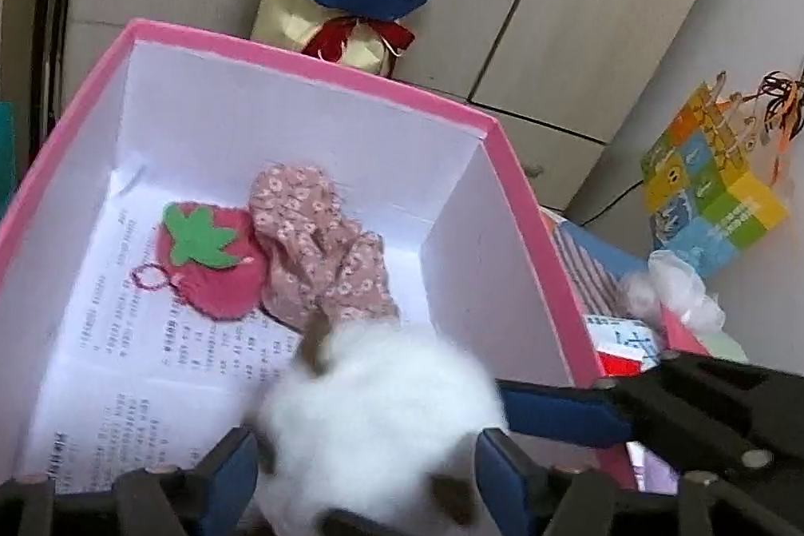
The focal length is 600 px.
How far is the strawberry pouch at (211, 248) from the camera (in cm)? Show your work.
True size: about 5.3 cm
Edge pixels: (188, 304), (229, 208)
Size in pixels = sqrt((229 - 188)^2 + (304 - 208)^2) = 104 px
Distance from the camera = focal length * true size / size in pixels = 600 * 5.3 / 104 = 30.6 cm
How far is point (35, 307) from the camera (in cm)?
20.5
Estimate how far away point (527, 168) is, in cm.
118.3
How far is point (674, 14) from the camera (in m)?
0.932
